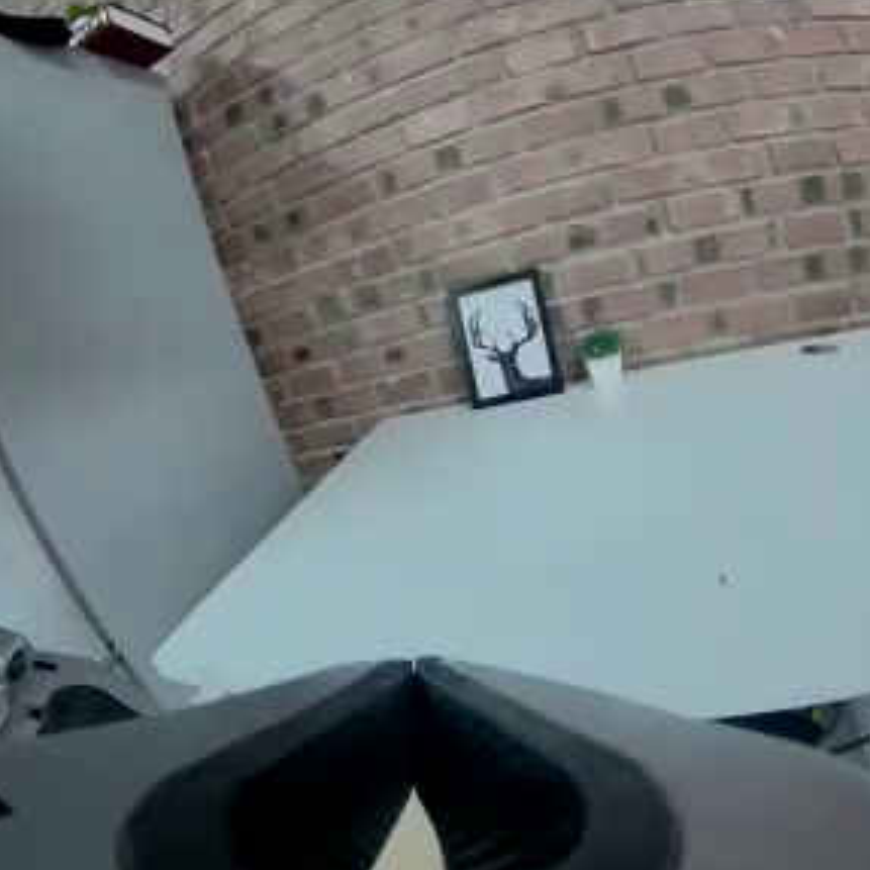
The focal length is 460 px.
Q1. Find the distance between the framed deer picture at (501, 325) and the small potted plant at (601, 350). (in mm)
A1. approx. 162 millimeters

